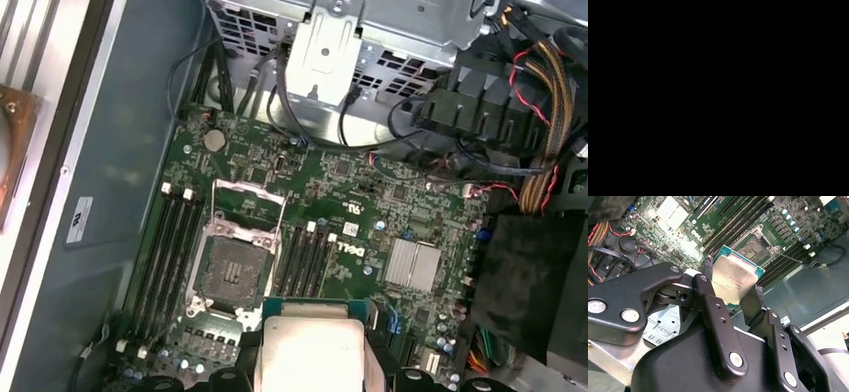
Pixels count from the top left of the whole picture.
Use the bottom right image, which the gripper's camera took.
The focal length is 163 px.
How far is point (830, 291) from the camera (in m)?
0.245
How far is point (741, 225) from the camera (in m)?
0.296
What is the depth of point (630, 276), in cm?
8.0
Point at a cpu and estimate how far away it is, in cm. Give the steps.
Pixel: (732, 284)
Edges: (713, 264), (748, 289)
Span in pixels = sqrt((748 - 713)**2 + (289 - 264)**2) = 43 px
True span ~ 4.0 cm
Depth = focal length * true span / span in pixels = 163 * 4.0 / 43 = 15.2 cm
